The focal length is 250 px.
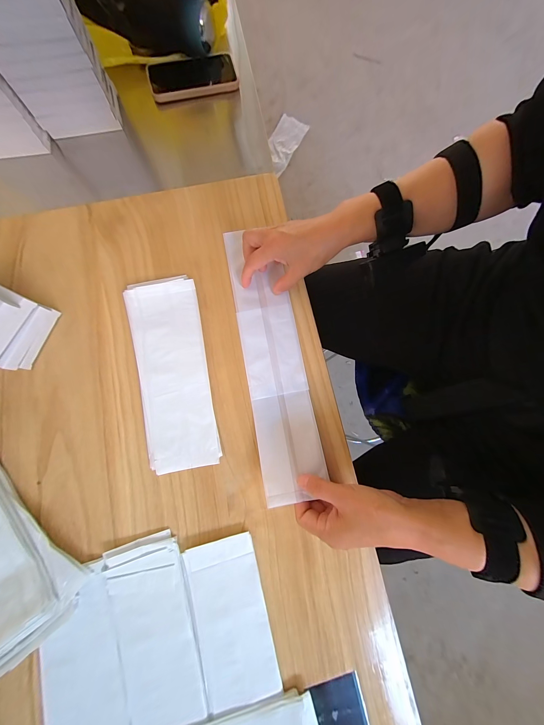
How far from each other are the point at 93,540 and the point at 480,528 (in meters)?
0.41

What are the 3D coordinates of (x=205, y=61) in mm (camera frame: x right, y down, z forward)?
(-133, -601, 490)

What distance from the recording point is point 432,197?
246 mm

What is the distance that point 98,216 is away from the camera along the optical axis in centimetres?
37.3

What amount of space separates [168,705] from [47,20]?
0.84 meters

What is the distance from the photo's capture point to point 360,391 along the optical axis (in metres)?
0.42

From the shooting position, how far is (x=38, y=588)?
26.2 centimetres

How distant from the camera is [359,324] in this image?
1.362 ft

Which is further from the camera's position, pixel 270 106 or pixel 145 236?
pixel 270 106

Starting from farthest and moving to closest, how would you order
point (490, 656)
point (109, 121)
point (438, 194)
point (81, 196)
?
point (490, 656)
point (81, 196)
point (109, 121)
point (438, 194)

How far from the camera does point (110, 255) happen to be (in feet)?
1.19

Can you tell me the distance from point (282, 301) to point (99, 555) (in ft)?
1.28

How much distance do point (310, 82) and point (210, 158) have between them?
1.00 meters

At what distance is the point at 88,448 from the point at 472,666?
1217 mm

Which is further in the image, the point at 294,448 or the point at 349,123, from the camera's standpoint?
the point at 349,123

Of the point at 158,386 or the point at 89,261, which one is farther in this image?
the point at 89,261

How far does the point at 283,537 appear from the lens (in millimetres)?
300

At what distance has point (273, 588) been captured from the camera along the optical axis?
0.29 meters

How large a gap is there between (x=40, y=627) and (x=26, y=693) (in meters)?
0.10

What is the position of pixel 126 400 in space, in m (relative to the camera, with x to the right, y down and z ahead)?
(-0.194, 0.051, 0.328)

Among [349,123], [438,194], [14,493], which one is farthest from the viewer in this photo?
[349,123]

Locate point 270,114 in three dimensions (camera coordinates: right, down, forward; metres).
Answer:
(-0.007, -1.063, 1.052)

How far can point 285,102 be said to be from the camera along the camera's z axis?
1.08 meters
